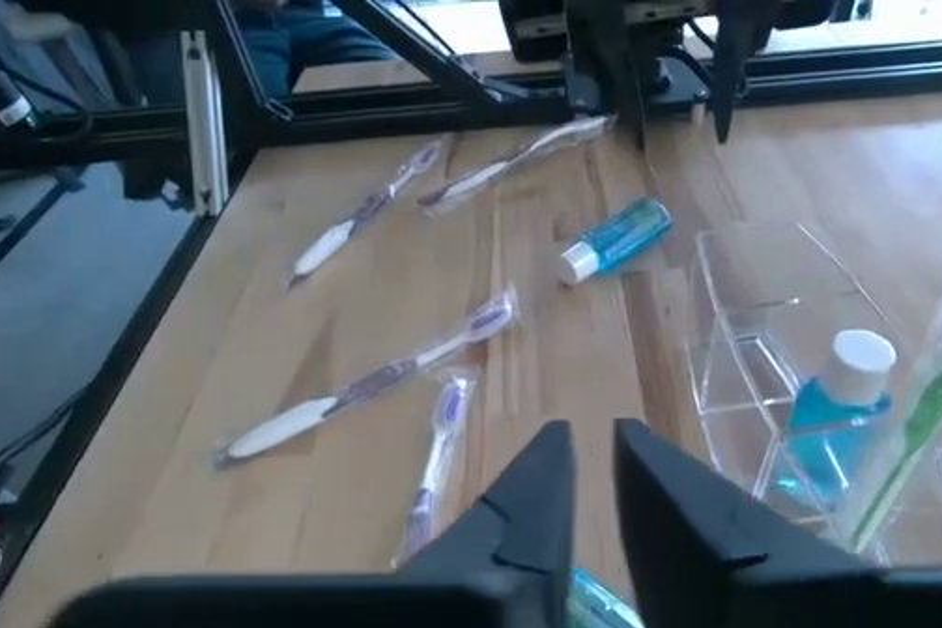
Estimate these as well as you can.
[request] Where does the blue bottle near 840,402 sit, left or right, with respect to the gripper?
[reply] right
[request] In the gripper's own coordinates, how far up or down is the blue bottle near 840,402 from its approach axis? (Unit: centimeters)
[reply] 4.9 down
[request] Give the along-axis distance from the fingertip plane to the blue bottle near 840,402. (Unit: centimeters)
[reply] 11.0
